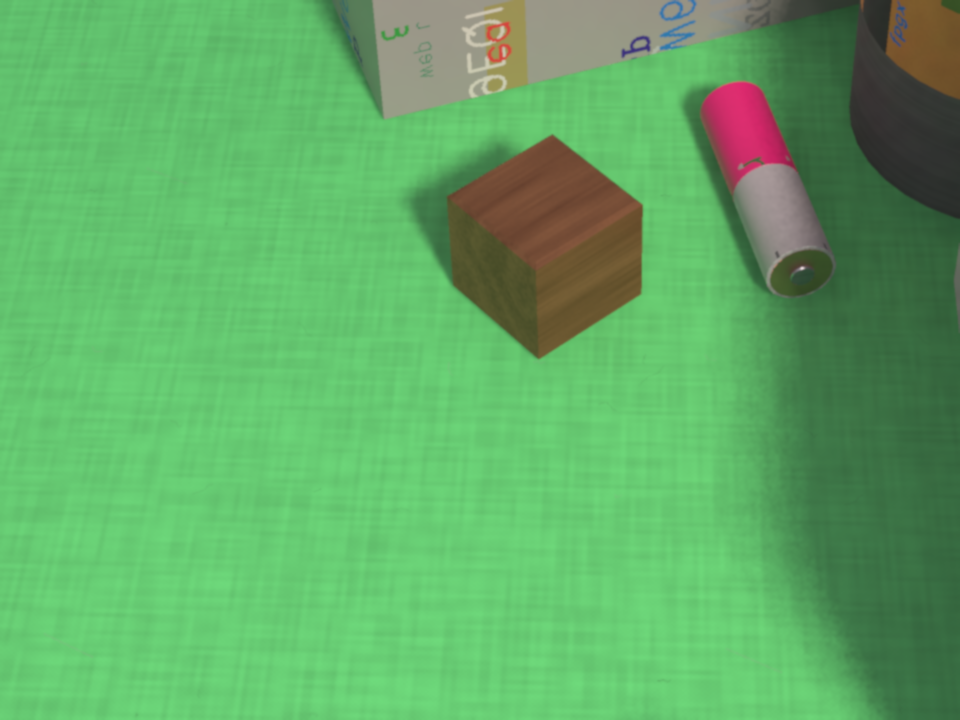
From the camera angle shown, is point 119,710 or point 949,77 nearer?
point 119,710

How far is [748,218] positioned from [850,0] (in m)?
0.105

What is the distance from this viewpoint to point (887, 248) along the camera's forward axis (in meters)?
0.608

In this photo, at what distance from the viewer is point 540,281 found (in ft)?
1.854

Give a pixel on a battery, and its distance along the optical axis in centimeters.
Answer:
[767,190], 59.9 centimeters

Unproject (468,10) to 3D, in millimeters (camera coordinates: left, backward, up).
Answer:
(3, -630, 94)

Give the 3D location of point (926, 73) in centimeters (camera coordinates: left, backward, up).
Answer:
(-11.2, -58.8, 7.2)

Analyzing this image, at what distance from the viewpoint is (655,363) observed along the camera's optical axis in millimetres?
584

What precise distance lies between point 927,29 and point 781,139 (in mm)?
54

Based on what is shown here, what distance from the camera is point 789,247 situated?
0.585 metres

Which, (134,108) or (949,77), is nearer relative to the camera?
(949,77)

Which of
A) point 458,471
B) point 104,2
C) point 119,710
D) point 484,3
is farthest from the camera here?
point 104,2

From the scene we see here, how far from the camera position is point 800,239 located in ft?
1.921

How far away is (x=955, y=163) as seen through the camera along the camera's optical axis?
23.67 inches

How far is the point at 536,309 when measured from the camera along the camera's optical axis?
57.1 centimetres

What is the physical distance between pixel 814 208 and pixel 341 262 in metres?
0.126

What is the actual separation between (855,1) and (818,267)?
0.117 m

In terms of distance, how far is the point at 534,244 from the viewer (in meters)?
0.565
